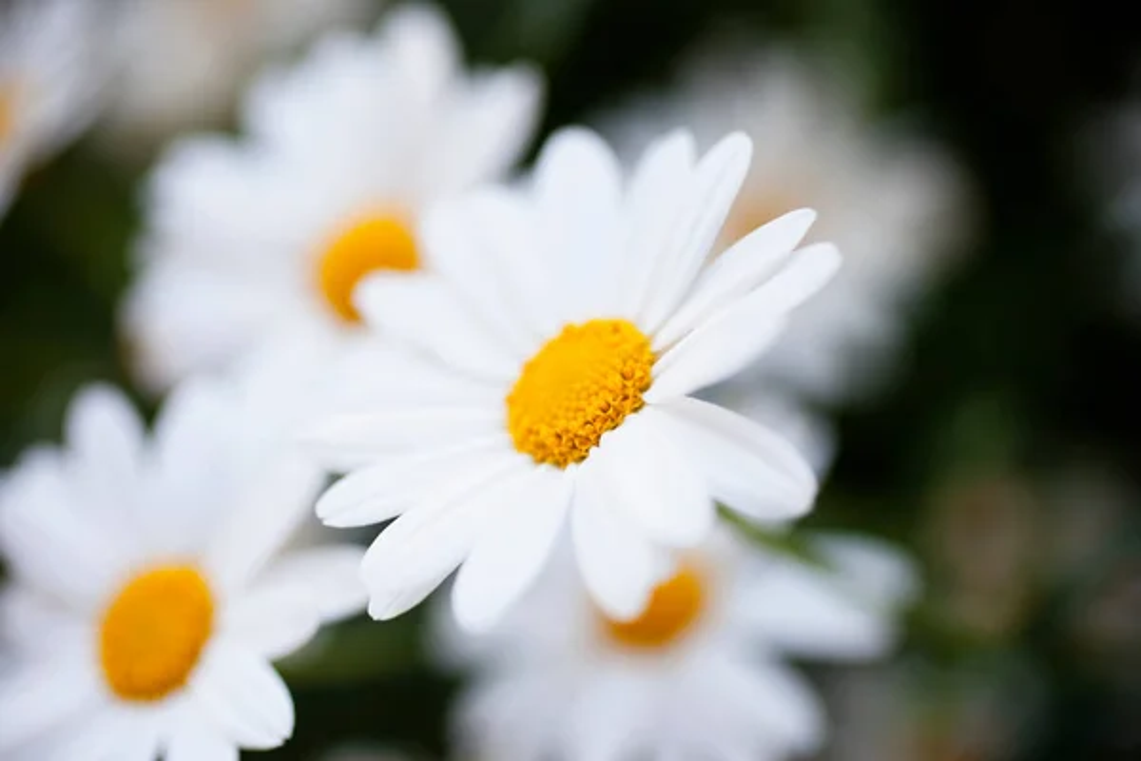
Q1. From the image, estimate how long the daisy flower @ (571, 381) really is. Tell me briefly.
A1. At full length, the daisy flower @ (571, 381) measures close to 53 millimeters.

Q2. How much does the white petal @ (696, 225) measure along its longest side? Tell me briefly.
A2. In the real world, the longest dimension of the white petal @ (696, 225) is about 19 millimeters.

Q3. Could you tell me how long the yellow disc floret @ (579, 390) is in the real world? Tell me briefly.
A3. In real life, the yellow disc floret @ (579, 390) is about 15 millimeters long.

